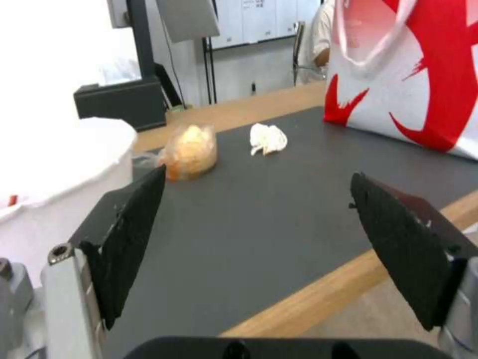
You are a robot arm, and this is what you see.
[request] Depth estimate for the crumpled white tissue, please. Answer in a sentence.
[reply] The depth is 44.3 centimeters.
[request] Hey, how wide's the crumpled white tissue? Tell me briefly.
[reply] Just about 7.0 centimeters.
